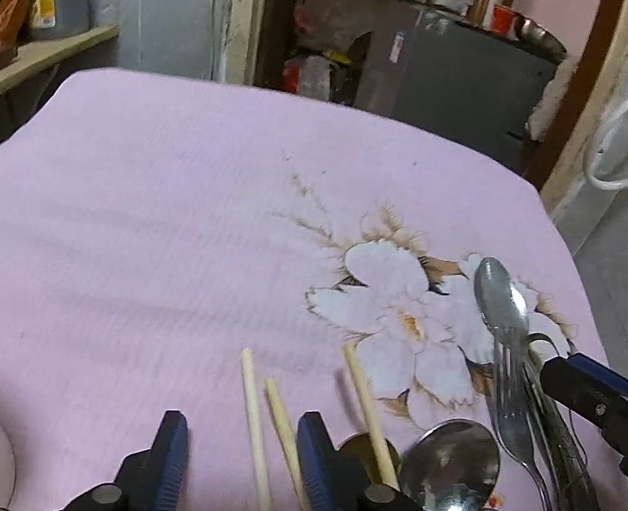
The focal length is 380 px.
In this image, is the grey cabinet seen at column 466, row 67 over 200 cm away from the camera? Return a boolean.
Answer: False
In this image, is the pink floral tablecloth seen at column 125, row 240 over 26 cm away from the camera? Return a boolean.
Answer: False
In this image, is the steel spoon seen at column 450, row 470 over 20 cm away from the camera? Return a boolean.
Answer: False
